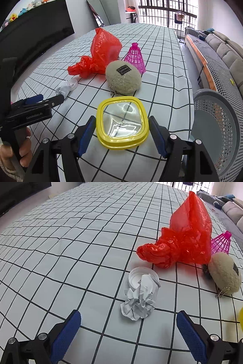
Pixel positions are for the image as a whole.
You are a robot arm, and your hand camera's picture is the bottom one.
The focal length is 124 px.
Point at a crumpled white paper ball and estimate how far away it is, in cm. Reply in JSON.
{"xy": [139, 301], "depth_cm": 12.7}
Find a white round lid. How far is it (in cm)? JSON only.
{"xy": [142, 276], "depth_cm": 13.3}
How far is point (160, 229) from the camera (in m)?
0.267
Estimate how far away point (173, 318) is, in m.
0.140
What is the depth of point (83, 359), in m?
0.102
